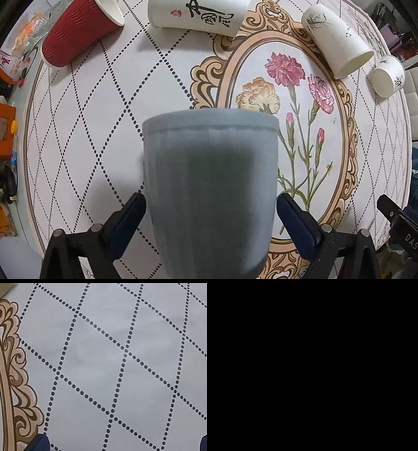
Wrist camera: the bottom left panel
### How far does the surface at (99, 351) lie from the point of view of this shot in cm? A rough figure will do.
~17 cm

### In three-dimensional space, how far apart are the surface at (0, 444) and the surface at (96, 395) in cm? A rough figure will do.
~11 cm

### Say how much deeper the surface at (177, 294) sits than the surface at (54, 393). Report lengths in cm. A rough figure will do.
~3 cm

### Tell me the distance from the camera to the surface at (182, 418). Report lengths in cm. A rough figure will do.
~17 cm

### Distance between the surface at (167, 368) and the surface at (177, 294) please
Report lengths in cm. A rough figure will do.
~9 cm

